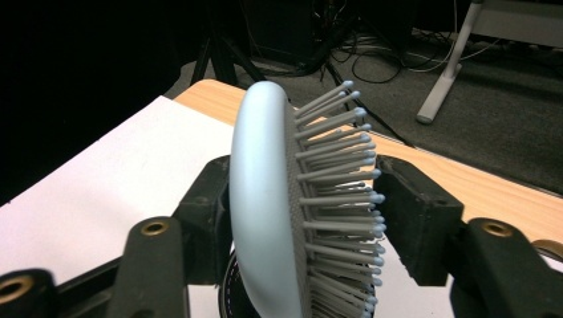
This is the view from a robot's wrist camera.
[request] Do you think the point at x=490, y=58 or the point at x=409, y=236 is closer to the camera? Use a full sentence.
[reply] Looking at the point at x=490, y=58 and the point at x=409, y=236, what sits nearer the lens is the point at x=409, y=236.
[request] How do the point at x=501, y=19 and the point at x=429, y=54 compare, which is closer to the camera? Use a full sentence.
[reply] Between the point at x=501, y=19 and the point at x=429, y=54, the lens is nearest to the point at x=501, y=19.
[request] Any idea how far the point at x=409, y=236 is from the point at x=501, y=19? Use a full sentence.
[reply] Taking depth into account, the point at x=409, y=236 and the point at x=501, y=19 are 60.1 inches apart.
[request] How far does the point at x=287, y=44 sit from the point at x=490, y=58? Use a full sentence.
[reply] The point at x=287, y=44 lies at a distance from the point at x=490, y=58 of about 44.0 inches.
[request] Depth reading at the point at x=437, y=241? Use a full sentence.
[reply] The point at x=437, y=241 appears at a camera distance of 2.9 inches.
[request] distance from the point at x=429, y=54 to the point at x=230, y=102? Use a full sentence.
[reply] The direct distance between the point at x=429, y=54 and the point at x=230, y=102 works out to 62.1 inches.
